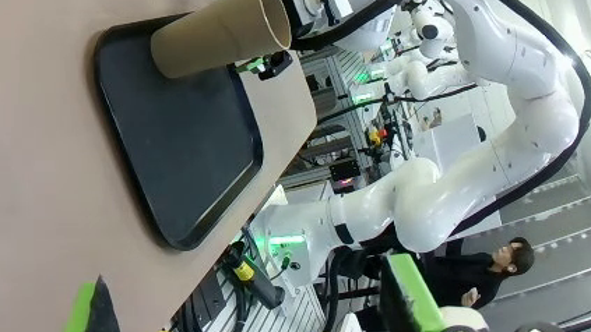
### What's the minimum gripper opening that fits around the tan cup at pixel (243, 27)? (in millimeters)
69 mm

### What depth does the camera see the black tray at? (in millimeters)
641 mm

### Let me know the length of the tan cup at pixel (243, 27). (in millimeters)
168 mm

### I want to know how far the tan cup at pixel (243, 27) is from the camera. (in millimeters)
550 mm

